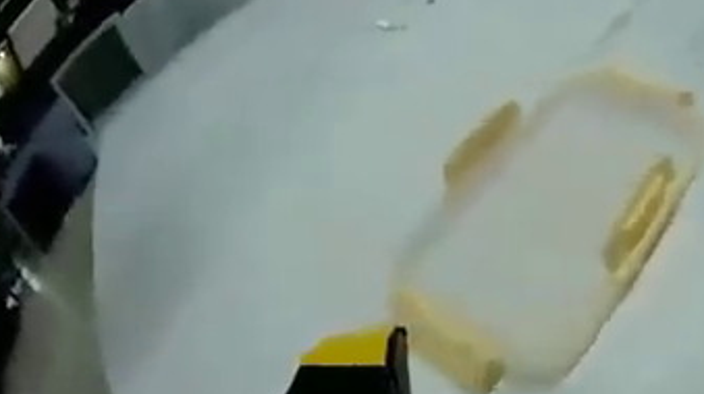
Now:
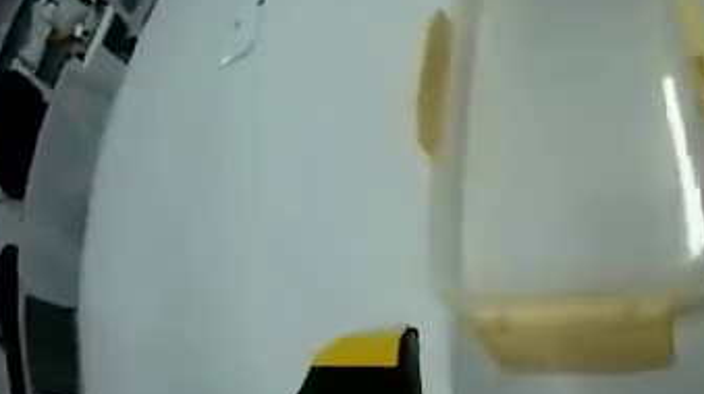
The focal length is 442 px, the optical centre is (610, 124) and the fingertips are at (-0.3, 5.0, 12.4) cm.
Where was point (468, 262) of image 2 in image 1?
[421, 266]
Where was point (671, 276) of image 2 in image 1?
[525, 348]
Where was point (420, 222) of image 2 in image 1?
[413, 224]
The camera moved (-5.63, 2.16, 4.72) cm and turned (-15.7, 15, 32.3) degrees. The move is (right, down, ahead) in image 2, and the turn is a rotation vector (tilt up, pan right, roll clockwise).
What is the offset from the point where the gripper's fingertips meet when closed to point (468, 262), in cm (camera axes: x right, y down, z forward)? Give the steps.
Same point in image 1: (421, 266)
Lens distortion: significant, but it mostly cancels in the depth
Without the rotation = (421, 266) rotated by (15.7, -15, -32.3) degrees = (377, 269)
Disparity in x = 377 - 468 = -91 px
Pixels from centre = 377 - 610 = -233 px
Depth = (focal length × move right - pixels from centre × move ahead) / disparity = (442 × (-5.63) - (-233) × 4.72) / (-91) = (-2488.46 - (-1099.76)) / (-91) = -1388.7 / (-91) = 15.3 cm
Right of the camera ≈ -5.3 cm
Down from the camera ≈ 5.2 cm
From the fingertips = (right, down, depth) - fingertips = (-5.3, 5.2, 15.3) - (-0.3, 5.0, 12.4) = (-5.0, 0.2, 2.9) cm
Between the fingers? no
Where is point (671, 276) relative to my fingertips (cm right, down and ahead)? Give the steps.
Same point in image 1: (525, 348)
Lens distortion: significant, but it mostly cancels in the depth
Without the rotation = (525, 348) rotated by (15.7, -15, -32.3) degrees = (516, 263)
Disparity in x = 516 - 671 = -155 px
Pixels from centre = 516 - 610 = -94 px
Depth = (focal length × move right - pixels from centre × move ahead) / disparity = (442 × (-5.63) - (-94) × 4.72) / (-155) = (-2488.46 - (-443.68)) / (-155) = -2044.78 / (-155) = 13.2 cm
Right of the camera ≈ 1.9 cm
Down from the camera ≈ 4.8 cm
From the fingertips = (right, down, depth) - fingertips = (1.9, 4.8, 13.2) - (-0.3, 5.0, 12.4) = (2.2, -0.2, 0.8) cm
Between the fingers? maybe
